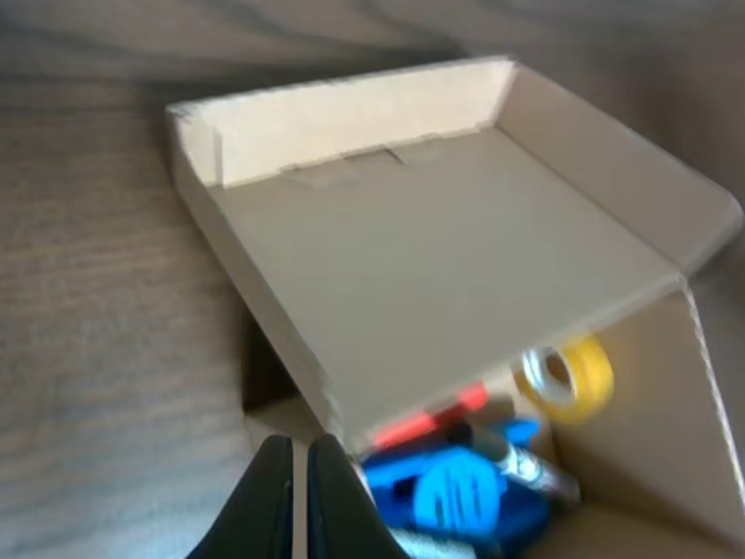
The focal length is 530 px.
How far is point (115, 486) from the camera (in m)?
0.222
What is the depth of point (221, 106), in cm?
21.4
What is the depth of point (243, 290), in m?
0.221
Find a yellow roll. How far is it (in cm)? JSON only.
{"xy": [564, 378], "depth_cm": 29.5}
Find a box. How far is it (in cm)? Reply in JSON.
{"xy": [449, 224], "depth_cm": 23.9}
